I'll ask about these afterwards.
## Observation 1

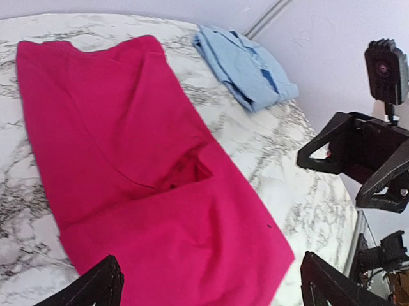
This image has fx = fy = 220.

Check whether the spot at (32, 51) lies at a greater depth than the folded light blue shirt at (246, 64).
No.

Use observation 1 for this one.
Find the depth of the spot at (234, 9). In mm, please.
The camera is 507mm from the spot at (234, 9).

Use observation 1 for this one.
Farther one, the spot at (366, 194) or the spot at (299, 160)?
The spot at (299, 160) is further away.

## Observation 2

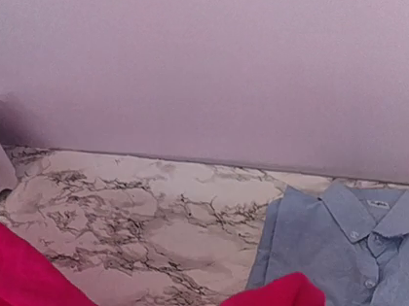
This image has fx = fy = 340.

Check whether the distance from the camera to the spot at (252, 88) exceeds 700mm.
No.

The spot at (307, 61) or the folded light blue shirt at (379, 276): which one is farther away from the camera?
That would be the spot at (307, 61).

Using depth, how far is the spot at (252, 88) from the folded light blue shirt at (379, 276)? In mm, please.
Somewhere around 289mm.

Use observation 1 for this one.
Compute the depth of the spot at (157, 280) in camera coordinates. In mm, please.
Looks like 177mm.

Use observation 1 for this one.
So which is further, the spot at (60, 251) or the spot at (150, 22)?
The spot at (150, 22) is deeper.

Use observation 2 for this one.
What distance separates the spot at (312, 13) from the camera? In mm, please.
Approximately 345mm.

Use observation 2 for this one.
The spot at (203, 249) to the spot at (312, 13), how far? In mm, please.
My estimate is 333mm.

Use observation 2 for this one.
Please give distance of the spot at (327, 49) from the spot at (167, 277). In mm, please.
Around 353mm.

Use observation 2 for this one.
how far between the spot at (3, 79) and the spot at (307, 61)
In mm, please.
Straight line: 588mm.

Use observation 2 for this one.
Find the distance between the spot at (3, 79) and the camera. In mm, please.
The spot at (3, 79) sits about 607mm away.

